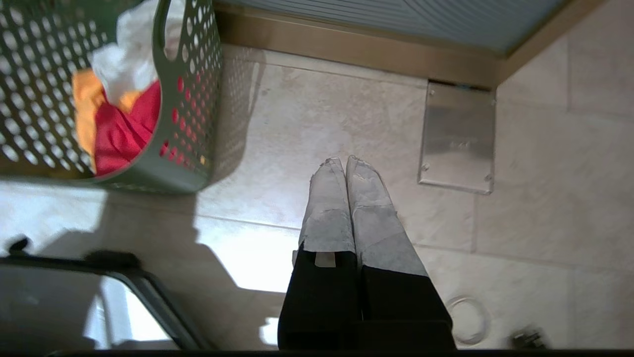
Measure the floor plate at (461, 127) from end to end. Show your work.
Real span ≈ 23.1 cm
Opposite edges: (454, 188), (466, 87)
Span in pixels = √((466 − 454)² + (188 − 87)²) = 102 px
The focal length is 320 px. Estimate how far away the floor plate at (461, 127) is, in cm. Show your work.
Depth = focal length × real span / span in pixels = 320 × 23.1 / 102 = 72.5 cm
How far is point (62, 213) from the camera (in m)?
0.629
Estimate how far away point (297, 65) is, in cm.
72.7
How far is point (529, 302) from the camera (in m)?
0.654
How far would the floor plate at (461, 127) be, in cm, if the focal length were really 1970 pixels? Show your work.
Depth = focal length × real span / span in pixels = 1970 × 23.1 / 102 = 446.1 cm
